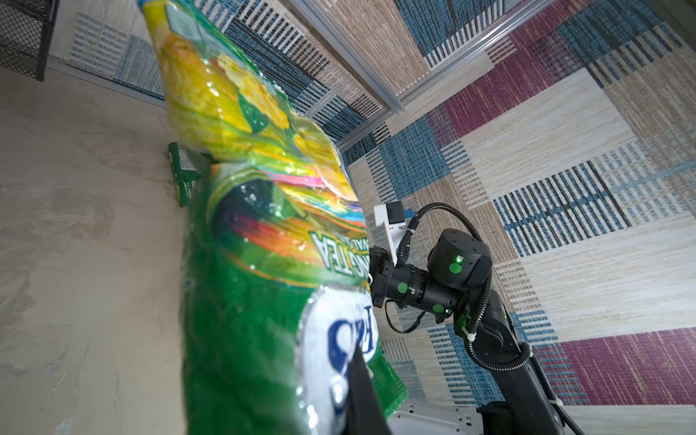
Of the two, point (448,74) and point (148,111), the one nearest the camera is point (148,111).
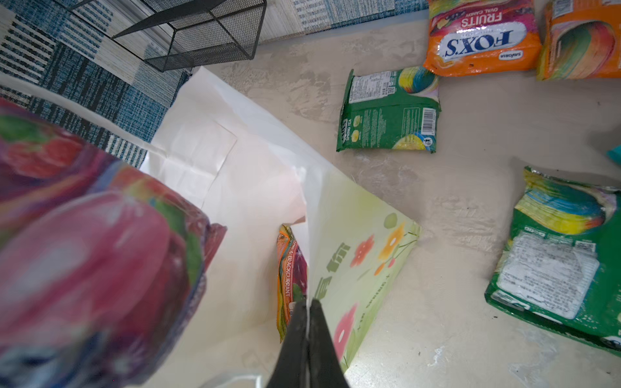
Of the two, point (457,359) and point (339,26), the one nearest the camera is point (457,359).
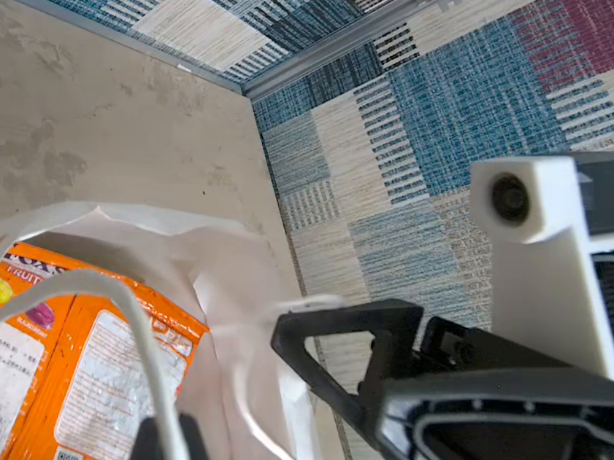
Of the two, point (265,55) and point (19,44), the one nearest the camera is point (19,44).
